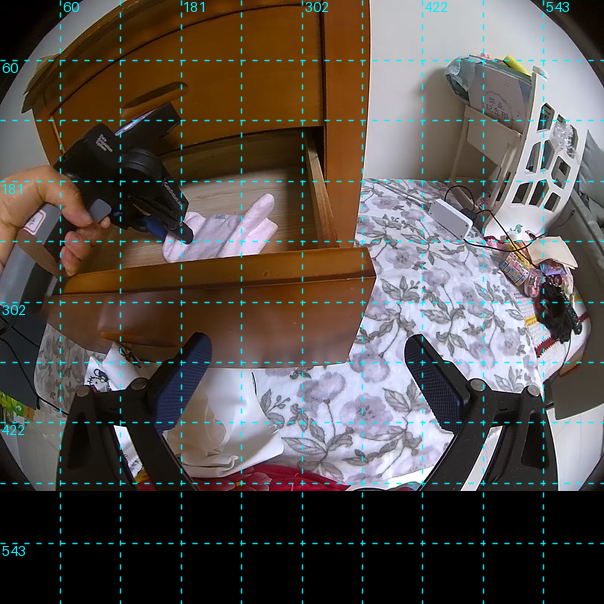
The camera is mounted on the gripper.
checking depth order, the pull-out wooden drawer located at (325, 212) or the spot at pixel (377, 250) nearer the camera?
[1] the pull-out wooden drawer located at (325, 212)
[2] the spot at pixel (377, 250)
1

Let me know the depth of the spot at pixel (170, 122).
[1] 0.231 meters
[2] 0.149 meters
2

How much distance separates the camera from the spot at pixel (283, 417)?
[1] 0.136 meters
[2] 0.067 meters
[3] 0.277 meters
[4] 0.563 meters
3

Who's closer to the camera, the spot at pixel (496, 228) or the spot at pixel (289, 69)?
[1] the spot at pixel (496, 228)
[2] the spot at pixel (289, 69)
2

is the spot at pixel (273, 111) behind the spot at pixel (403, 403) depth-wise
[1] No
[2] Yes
1

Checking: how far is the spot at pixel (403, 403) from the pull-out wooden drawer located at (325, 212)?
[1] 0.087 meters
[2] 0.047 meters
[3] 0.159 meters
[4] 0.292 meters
4

